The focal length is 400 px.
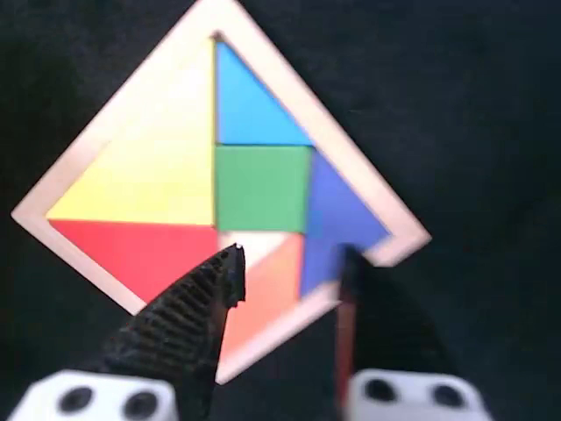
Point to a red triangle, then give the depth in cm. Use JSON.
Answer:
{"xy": [131, 255], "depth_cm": 16.9}

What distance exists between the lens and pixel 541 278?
17.7 cm

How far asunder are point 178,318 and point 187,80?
85 mm

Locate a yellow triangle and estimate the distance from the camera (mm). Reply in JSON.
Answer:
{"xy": [148, 174], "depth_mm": 155}

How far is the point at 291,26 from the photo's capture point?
13.9 centimetres

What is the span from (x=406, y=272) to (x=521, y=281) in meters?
0.052

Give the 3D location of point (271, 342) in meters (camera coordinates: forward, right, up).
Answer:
(0.183, -0.002, -0.063)

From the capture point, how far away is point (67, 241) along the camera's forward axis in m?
0.166

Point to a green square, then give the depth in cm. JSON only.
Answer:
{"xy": [260, 189], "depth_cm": 15.3}

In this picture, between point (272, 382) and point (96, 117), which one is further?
point (272, 382)

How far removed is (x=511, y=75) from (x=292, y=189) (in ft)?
0.292

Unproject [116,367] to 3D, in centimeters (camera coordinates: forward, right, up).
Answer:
(8.1, -3.2, -3.3)

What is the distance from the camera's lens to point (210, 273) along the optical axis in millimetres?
115

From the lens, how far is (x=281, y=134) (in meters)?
0.147

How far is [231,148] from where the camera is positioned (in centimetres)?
14.8

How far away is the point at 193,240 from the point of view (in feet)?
0.544

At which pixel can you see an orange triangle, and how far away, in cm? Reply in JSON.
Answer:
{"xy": [272, 294], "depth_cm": 17.2}

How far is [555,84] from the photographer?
0.146 meters

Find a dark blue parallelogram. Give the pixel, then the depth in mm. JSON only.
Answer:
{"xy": [337, 216], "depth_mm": 157}

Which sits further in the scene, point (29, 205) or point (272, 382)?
point (272, 382)

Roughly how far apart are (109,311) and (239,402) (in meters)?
0.081

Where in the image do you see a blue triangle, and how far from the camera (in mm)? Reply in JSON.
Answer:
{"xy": [249, 109], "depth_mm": 145}
